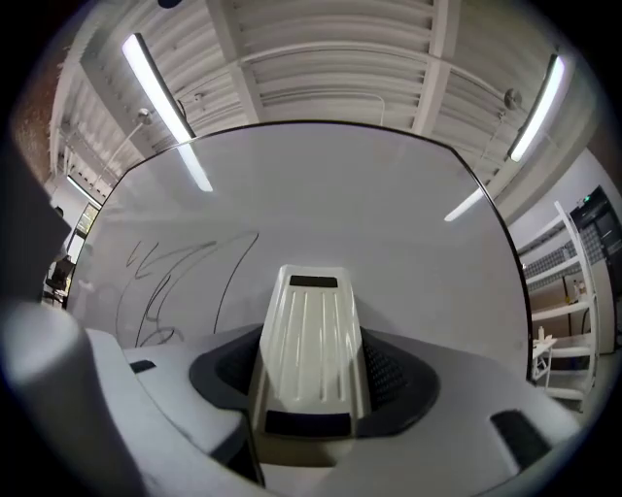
Q1. What is the depth value of the spot at (428, 345)? (in inches)
A1. 3.9

Q2. Can you tell how far the ribbed eraser at (313, 331) is from the camera? (in inches)
A2. 3.0

Q3. Range to the spot at (237, 144)? (in inches)
A3. 9.9

Q4. Camera distance of the spot at (242, 180)? (in inches)
A4. 7.5

Q5. What's the depth to the spot at (337, 244)? (in inches)
A5. 5.6

Q6. What's the camera's distance to the spot at (388, 176)? (in inches)
A6. 7.6

Q7. How far does the spot at (244, 246) lie from the point of view of this shot? (in inches)
A7. 5.7

Q8. Camera-to-spot at (409, 248) range? (in inches)
A8. 5.5

